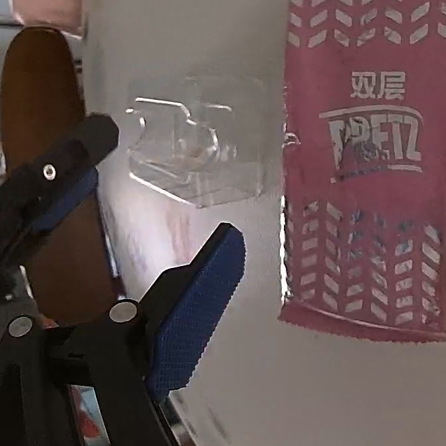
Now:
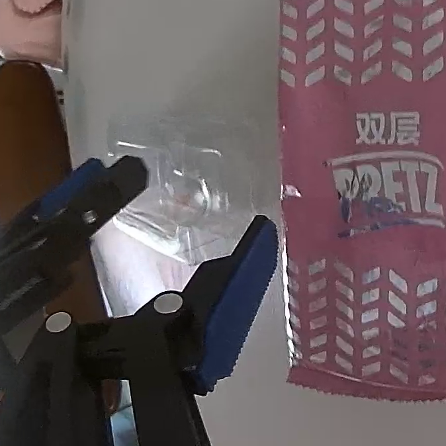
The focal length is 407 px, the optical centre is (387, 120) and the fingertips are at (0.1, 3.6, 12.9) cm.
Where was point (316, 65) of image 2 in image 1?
[319, 28]
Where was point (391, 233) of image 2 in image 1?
[376, 178]
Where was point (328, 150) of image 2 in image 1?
[326, 103]
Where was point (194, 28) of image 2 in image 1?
out of view
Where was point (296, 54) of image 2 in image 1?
[302, 19]
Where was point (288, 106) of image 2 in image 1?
[293, 65]
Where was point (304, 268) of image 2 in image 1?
[299, 210]
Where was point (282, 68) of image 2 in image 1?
[289, 31]
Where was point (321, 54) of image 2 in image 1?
[323, 19]
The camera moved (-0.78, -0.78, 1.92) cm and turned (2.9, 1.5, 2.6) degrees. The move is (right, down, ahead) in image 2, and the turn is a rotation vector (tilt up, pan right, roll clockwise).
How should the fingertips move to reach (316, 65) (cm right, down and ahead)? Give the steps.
Match in image 1: (319, 28)
Lens distortion: too large to triangulate
Depth ≈ 13.7 cm
Right of the camera = (x - centre x) · depth / focal length = (316 - 387) · 13.7 / 407 = -2.4 cm
Down from the camera = (y - centre y) · depth / focal length = (65 - 120) · 13.7 / 407 = -1.9 cm
From the fingertips = (right, down, depth) - fingertips = (-2.4, -1.9, 13.7) - (0.1, 3.6, 12.9) = (-2.5, -5.5, 0.8) cm
Between the fingers? no
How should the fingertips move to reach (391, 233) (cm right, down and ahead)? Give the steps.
Match in image 1: (376, 178)
Lens distortion: too large to triangulate
Depth ≈ 12.6 cm
Right of the camera = (x - centre x) · depth / focal length = (391 - 387) · 12.6 / 407 = 0.1 cm
Down from the camera = (y - centre y) · depth / focal length = (233 - 120) · 12.6 / 407 = 3.5 cm
From the fingertips = (right, down, depth) - fingertips = (0.1, 3.5, 12.6) - (0.1, 3.6, 12.9) = (0.0, -0.1, -0.3) cm
Between the fingers? yes
